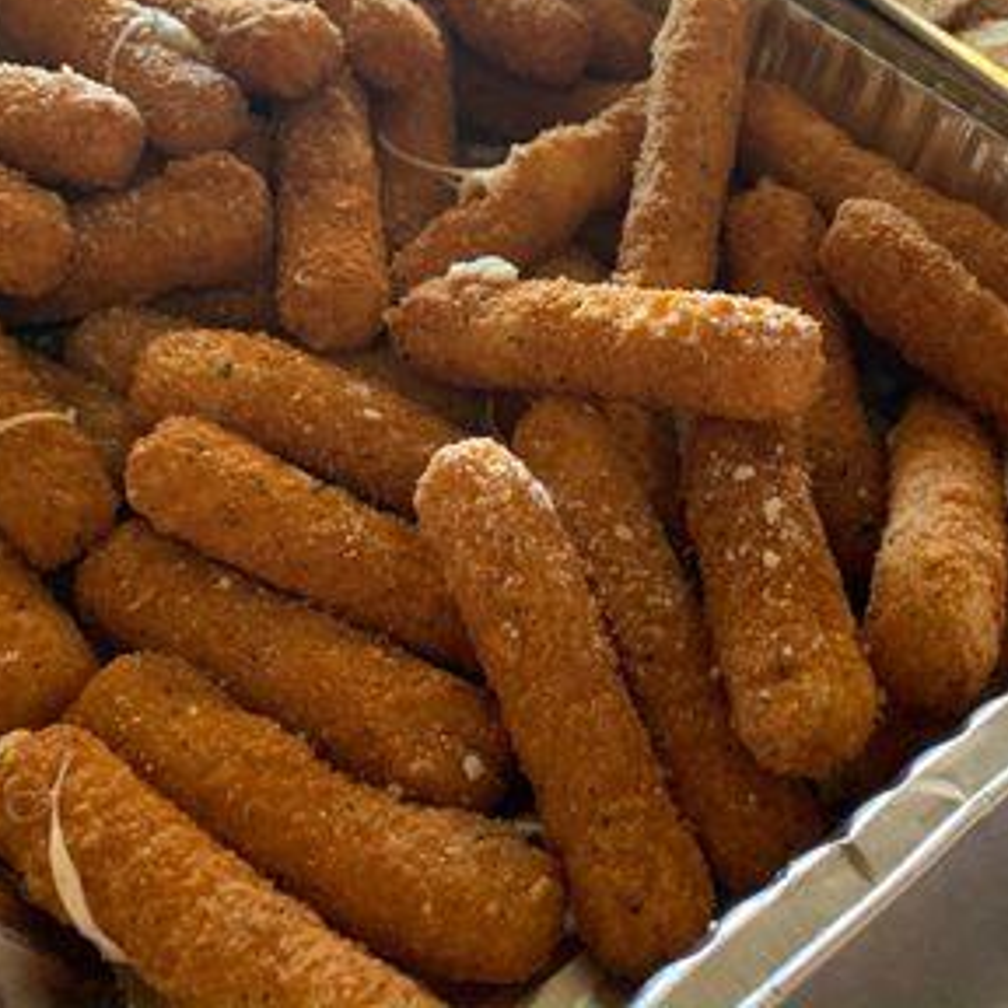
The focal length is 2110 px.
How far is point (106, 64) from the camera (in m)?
0.437
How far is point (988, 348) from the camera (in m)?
0.402
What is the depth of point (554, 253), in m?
0.450
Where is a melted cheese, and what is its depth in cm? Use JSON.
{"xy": [75, 880], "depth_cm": 31.7}
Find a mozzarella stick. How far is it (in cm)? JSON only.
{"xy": [565, 708], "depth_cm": 33.8}
